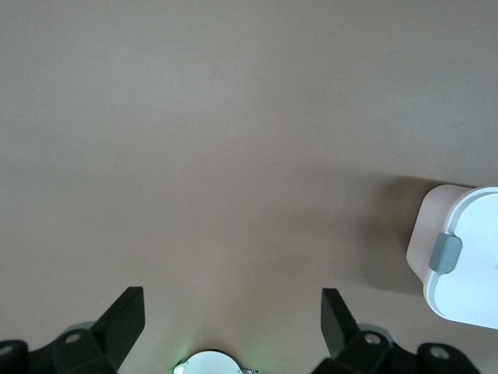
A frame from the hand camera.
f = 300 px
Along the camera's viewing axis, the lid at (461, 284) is 49 cm out.
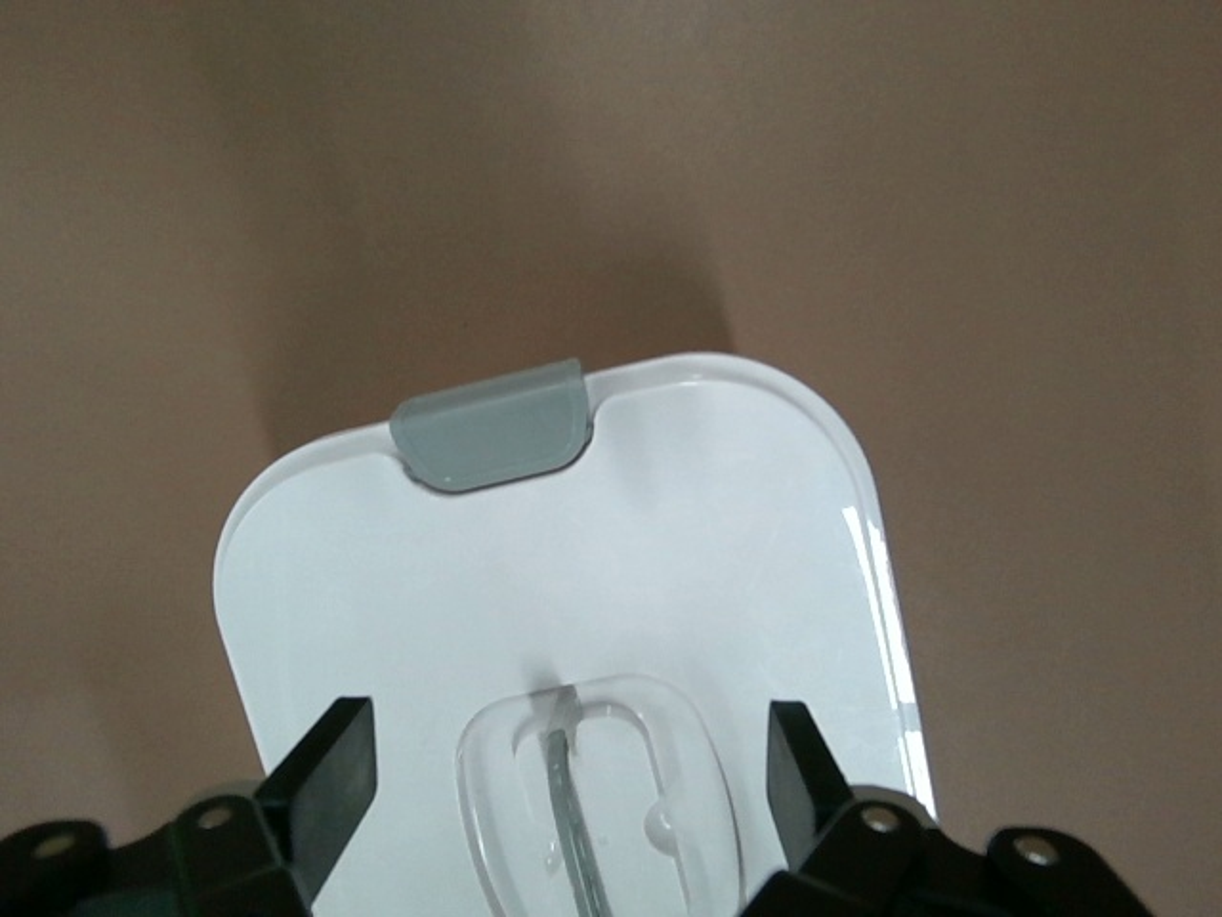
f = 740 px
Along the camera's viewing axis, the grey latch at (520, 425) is 24 cm out.
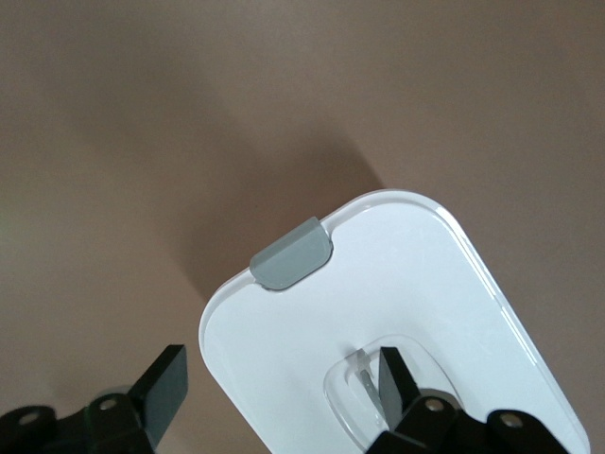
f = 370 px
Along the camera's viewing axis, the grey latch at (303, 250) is 27 cm out.
